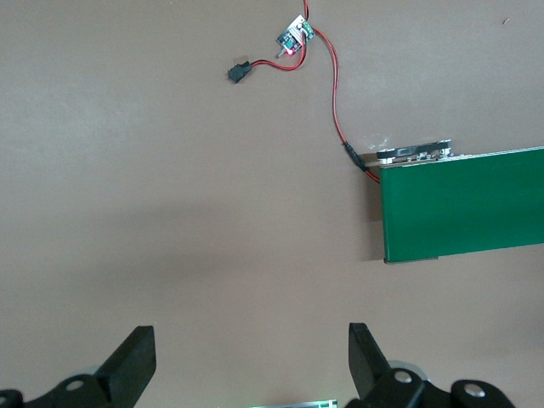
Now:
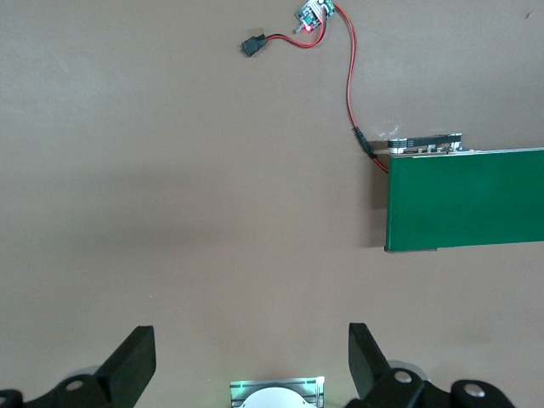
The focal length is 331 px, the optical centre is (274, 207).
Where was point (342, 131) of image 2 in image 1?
[332, 146]
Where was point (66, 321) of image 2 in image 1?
[75, 352]
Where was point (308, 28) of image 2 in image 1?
[290, 52]
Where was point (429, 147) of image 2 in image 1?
[419, 155]
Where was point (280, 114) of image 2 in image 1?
[270, 135]
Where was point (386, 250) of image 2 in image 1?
[386, 262]
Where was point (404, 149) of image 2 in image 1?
[392, 159]
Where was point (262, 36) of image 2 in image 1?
[246, 63]
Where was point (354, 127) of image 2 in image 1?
[344, 142]
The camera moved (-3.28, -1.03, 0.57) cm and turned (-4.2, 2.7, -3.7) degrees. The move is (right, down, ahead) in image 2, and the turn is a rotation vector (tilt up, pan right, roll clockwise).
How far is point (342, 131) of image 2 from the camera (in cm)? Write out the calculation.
Match in image 1: (332, 146)
Lens distortion: small
With the camera's turn undone = (332, 146) rotated by (4.2, -2.7, 3.7) degrees = (321, 125)
Parallax in x = 321 - 342 = -21 px
Pixels from centre = 321 - 274 = 47 px
Depth = (focal length * move right - pixels from centre * move ahead) / parallax = (331 * (-3.28) - 47 * 0.57) / (-21) = (-1085.68 - 26.79) / (-21) = -1112.47 / (-21) = 53.0 cm
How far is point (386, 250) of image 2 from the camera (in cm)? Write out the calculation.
Match in image 1: (386, 262)
Lens distortion: small
With the camera's turn undone = (386, 262) rotated by (4.2, -2.7, 3.7) degrees = (365, 243)
Parallax in x = 365 - 386 = -21 px
Pixels from centre = 365 - 274 = 91 px
Depth = (focal length * move right - pixels from centre * move ahead) / parallax = (331 * (-3.28) - 91 * 0.57) / (-21) = (-1085.68 - 51.87) / (-21) = -1137.55 / (-21) = 54.2 cm
